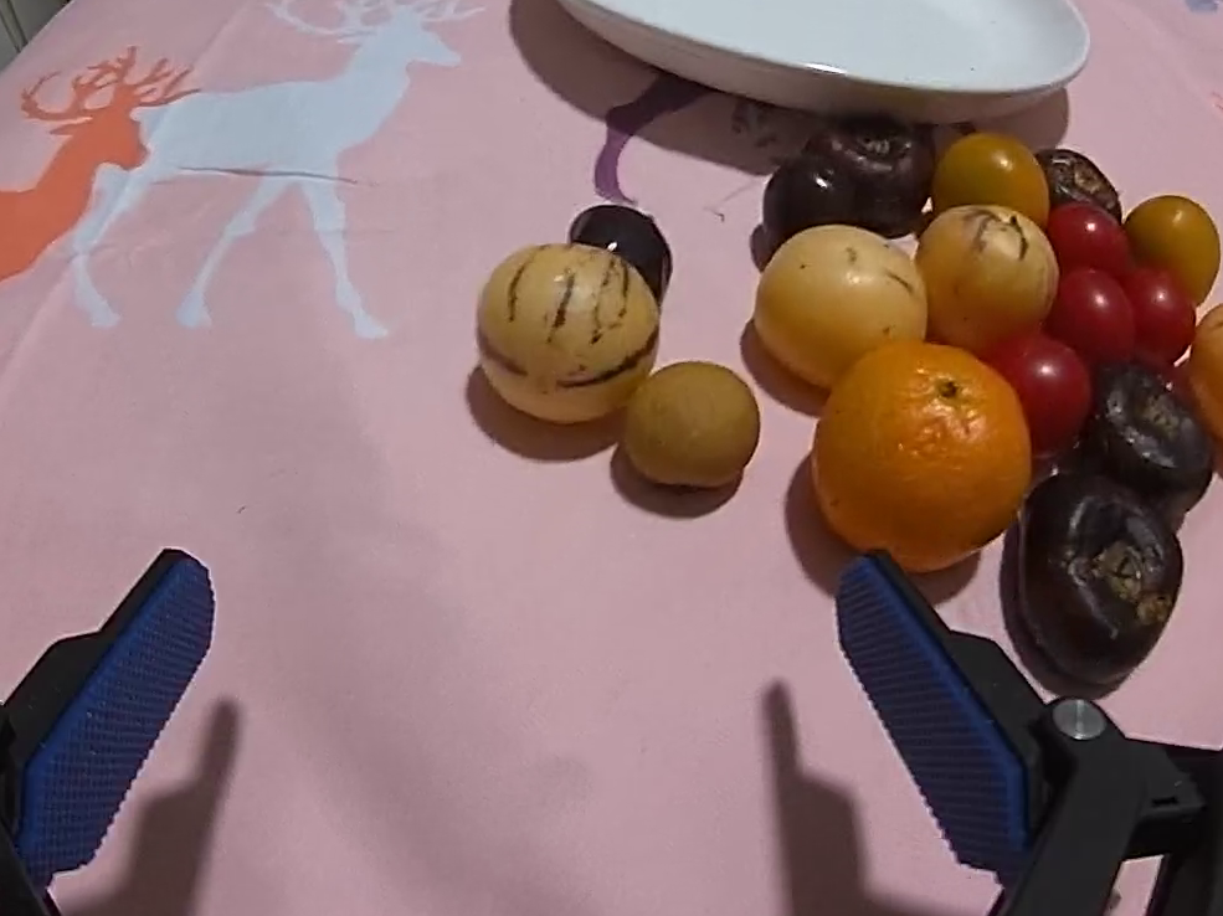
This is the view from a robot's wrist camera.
- For a person standing opposite the camera and facing it, which side of the dark fruit located at [1100, 570] is the small brown fruit located at [689, 425] on from their point of view, right or left?
- right
- If the dark fruit located at [1100, 570] is pushed straight away from the small brown fruit located at [689, 425], which way does the dark fruit located at [1100, 570] slide in the image, right or left?
- right
- Rejecting the object shown lower in the frame, which of the small brown fruit located at [689, 425] or the dark fruit located at [1100, 570] would be chosen?
- the small brown fruit
